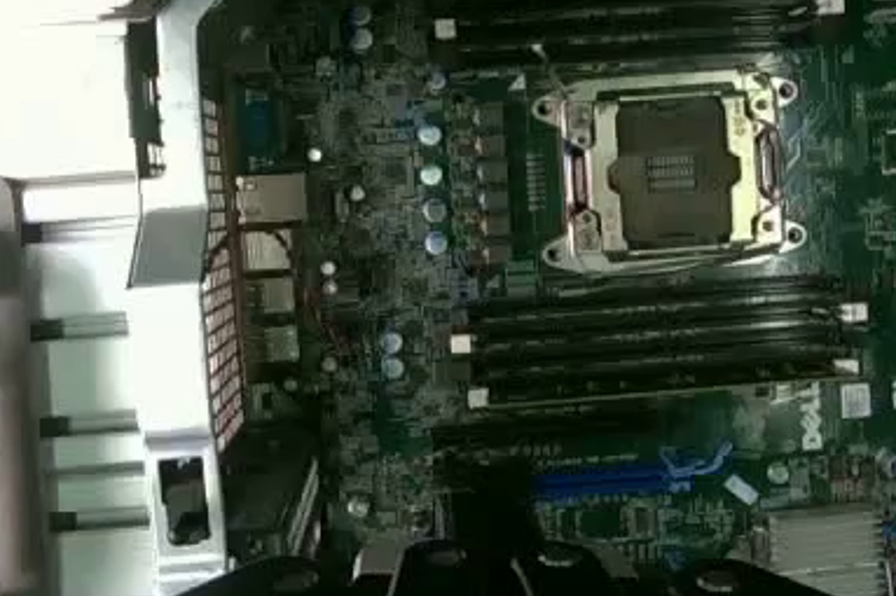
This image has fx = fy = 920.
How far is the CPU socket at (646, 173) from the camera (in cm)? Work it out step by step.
Real size ≈ 8.4 cm
Opposite edges: (564, 179), (781, 165)
Size in pixels = √((781 - 564)² + (179 - 165)²) = 217 px
Distance = focal length · real size / size in pixels = 920 · 8.4 / 217 = 35.6 cm
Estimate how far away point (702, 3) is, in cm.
35.1
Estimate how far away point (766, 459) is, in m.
0.360
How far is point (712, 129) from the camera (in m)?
0.352
